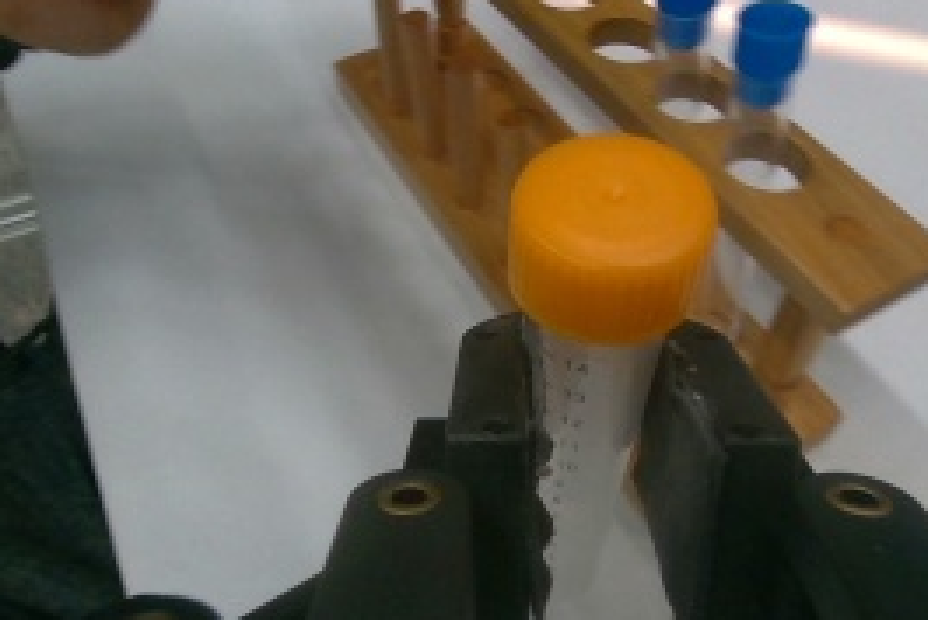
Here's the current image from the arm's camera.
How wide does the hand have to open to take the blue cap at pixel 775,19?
Roughly 0.6 inches.
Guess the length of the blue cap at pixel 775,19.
Roughly 0.9 inches.
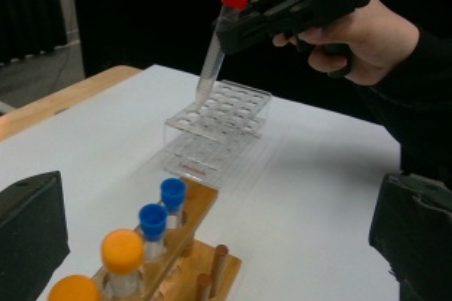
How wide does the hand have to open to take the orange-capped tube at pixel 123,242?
Roughly 0.7 inches.
